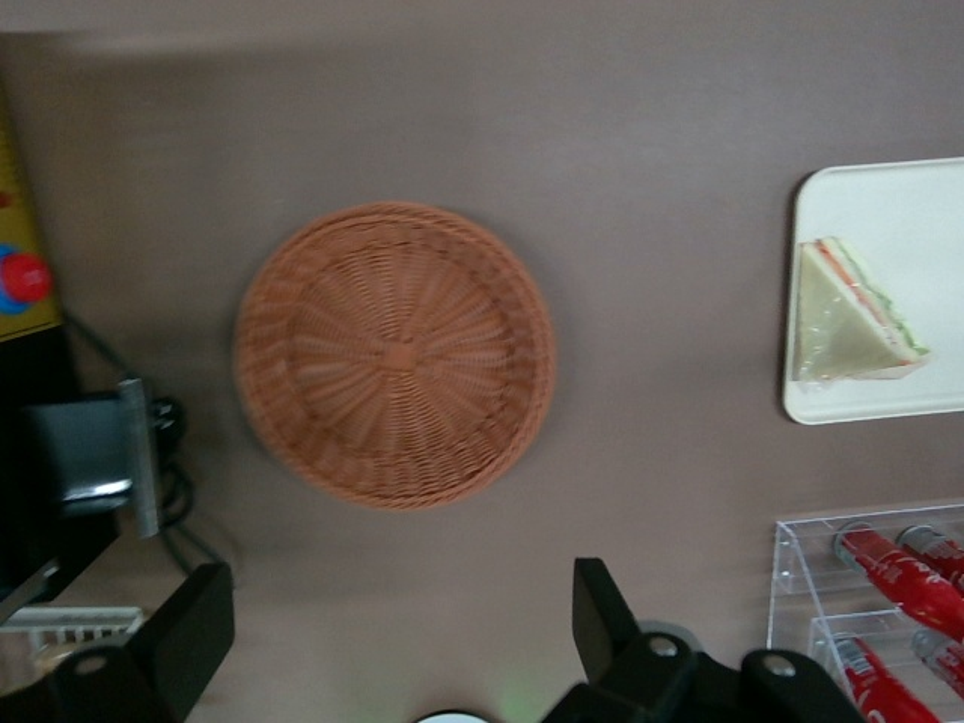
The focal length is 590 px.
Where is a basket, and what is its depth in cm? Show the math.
Location: (396, 345)
Edges: (235, 355), (553, 355)
Span in the image = 553 - 235 = 318 px
Actual span ≈ 29.1 cm
Distance = focal length · actual span / span in the image = 590 · 29.1 / 318 = 54.0 cm
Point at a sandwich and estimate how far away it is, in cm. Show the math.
Location: (851, 335)
Edges: (861, 264), (861, 377)
Span in the image = 377 - 264 = 113 px
Actual span ≈ 11.6 cm
Distance = focal length · actual span / span in the image = 590 · 11.6 / 113 = 60.6 cm
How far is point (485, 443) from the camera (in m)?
0.592
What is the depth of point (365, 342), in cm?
57.7
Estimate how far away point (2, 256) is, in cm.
48.0
